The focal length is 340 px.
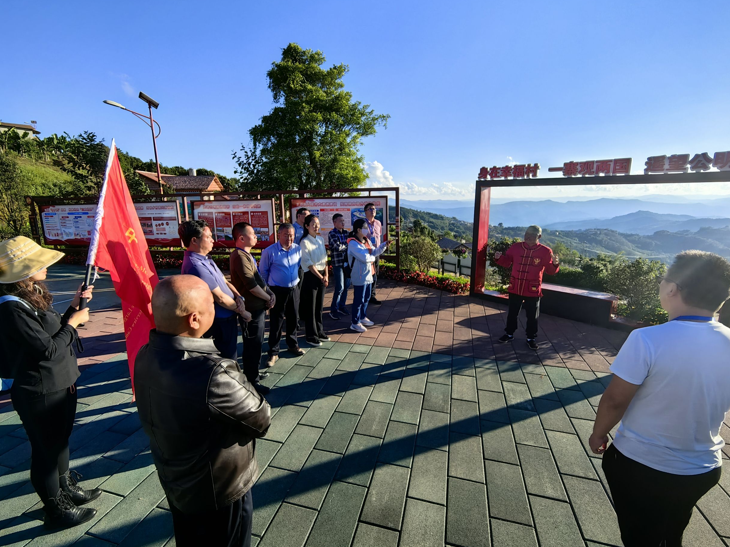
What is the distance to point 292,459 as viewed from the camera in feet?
9.55

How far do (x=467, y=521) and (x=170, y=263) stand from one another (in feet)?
39.3

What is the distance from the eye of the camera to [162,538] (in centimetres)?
221

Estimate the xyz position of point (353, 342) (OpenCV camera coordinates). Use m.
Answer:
(-0.20, 1.08, 5.43)

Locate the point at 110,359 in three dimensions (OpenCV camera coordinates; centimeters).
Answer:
(-368, 123, 479)

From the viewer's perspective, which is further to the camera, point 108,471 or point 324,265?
point 324,265

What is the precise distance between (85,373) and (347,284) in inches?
165

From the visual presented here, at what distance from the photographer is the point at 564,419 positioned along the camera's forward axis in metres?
3.56

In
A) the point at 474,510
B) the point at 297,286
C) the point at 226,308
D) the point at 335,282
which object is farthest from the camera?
the point at 335,282

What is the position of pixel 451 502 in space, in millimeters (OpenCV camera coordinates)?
(632, 1682, 2559)

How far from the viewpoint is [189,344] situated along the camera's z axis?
4.61ft

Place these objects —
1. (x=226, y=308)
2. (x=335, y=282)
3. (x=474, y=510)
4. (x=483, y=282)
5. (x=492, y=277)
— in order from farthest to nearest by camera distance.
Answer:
(x=492, y=277) > (x=483, y=282) > (x=335, y=282) > (x=226, y=308) > (x=474, y=510)

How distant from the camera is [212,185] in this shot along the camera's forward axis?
4689 centimetres

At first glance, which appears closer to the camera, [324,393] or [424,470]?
[424,470]

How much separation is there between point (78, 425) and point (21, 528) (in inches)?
47.2

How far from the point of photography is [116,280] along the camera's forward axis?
2605 millimetres

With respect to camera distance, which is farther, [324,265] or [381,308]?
[381,308]

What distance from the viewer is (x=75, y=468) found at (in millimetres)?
2784

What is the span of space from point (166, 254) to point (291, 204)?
19.0 feet

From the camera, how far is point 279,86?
20303 mm

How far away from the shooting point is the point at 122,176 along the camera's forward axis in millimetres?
2866

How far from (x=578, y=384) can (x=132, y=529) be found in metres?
4.60

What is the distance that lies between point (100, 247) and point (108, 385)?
8.44ft
